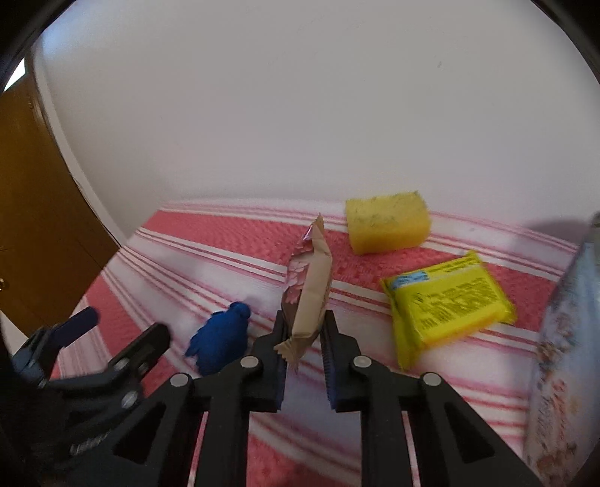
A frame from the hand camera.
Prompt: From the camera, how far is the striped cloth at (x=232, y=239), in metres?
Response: ~0.263 metres

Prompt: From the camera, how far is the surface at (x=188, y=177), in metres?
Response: ~0.399 metres

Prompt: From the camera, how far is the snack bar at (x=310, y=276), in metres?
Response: ~0.098 metres

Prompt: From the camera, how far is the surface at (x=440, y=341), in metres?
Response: ~0.113 metres

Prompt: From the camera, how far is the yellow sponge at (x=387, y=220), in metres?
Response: ~0.183 metres

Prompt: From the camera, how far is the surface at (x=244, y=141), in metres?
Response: ~0.281 metres

